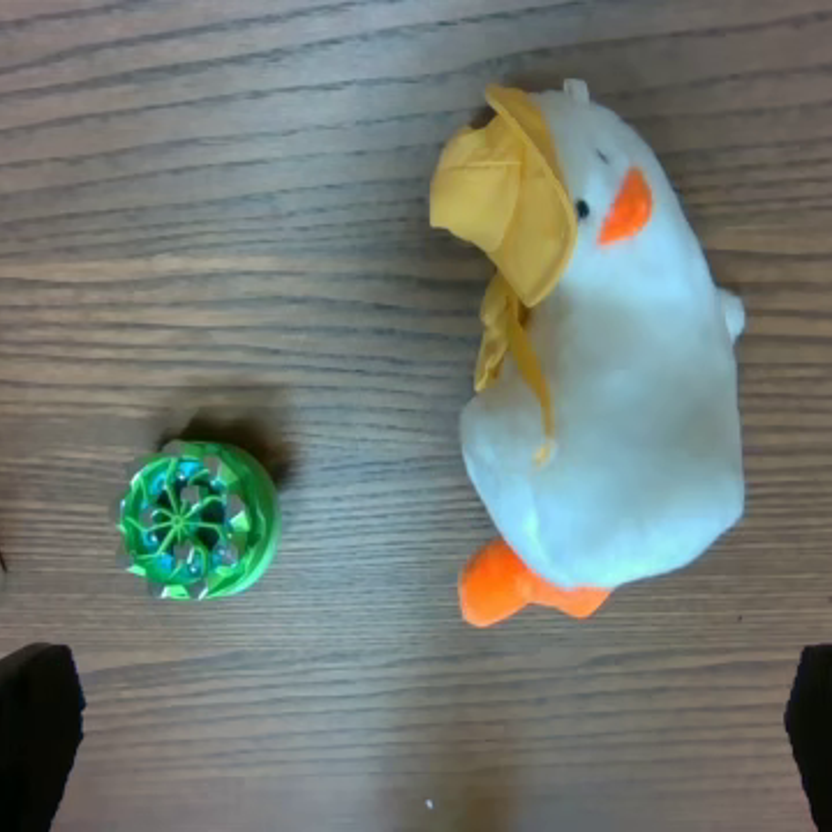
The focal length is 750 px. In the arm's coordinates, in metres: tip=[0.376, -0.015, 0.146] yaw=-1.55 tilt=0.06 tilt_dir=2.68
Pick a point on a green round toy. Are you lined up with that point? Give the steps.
Green round toy: pixel (202, 511)
Going straight down, the gripper lands at: (440, 296)
Offset right in the picture ≈ -0.073 m
Offset up in the picture ≈ -0.062 m
Picture right, in the arm's axes = (cos(yaw), sin(yaw)) = (cos(-1.55), sin(-1.55)) = (0.021, -1.000)
Picture up, in the arm's axes = (-sin(yaw), cos(yaw)) = (1.000, 0.021)
Move = offset right × picture right + offset up × picture up = -0.073 × (0.021, -1.000) + (-0.062) × (1.000, 0.021) = (-0.064, 0.072) m
New position = tip + move = (0.376, -0.015) + (-0.064, 0.072) = (0.312, 0.057) m
Distance to move = √((-0.064)² + 0.072²) = 0.096 m
Lined up (within 0.02 m)? 0.096 ≥ 0.02, so no
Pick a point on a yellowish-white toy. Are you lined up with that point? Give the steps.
Yellowish-white toy: pixel (602, 447)
Going straight down, the gripper lands at: (440, 296)
Offset right in the picture ≈ 0.040 m
Offset up in the picture ≈ -0.014 m
Picture right, in the arm's axes = (cos(yaw), sin(yaw)) = (cos(-1.55), sin(-1.55)) = (0.021, -1.000)
Picture up, in the arm's axes = (-sin(yaw), cos(yaw)) = (1.000, 0.021)
Move = offset right × picture right + offset up × picture up = 0.040 × (0.021, -1.000) + (-0.014) × (1.000, 0.021) = (-0.013, -0.040) m
New position = tip + move = (0.376, -0.015) + (-0.013, -0.040) = (0.363, -0.055) m
Distance to move = √((-0.013)² + (-0.040)²) = 0.042 m
Lined up (within 0.02 m)? 0.042 ≥ 0.02, so no
